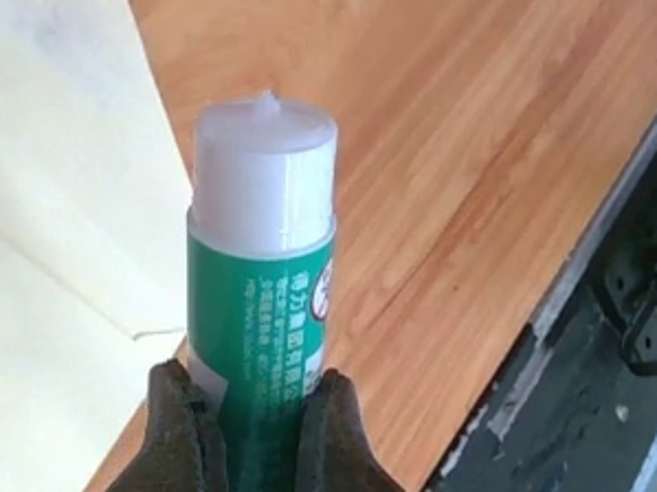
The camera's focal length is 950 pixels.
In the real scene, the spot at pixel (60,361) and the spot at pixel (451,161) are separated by 0.198 m, point to point.
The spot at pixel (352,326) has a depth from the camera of 0.361 m.
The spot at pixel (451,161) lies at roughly 0.406 m from the camera.
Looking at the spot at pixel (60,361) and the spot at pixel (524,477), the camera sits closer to the spot at pixel (60,361).
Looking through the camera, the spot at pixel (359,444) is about 0.112 m away.
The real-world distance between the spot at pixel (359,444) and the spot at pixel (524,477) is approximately 0.337 m.
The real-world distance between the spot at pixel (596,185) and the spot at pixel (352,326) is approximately 0.188 m.
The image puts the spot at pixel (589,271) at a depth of 0.476 m.
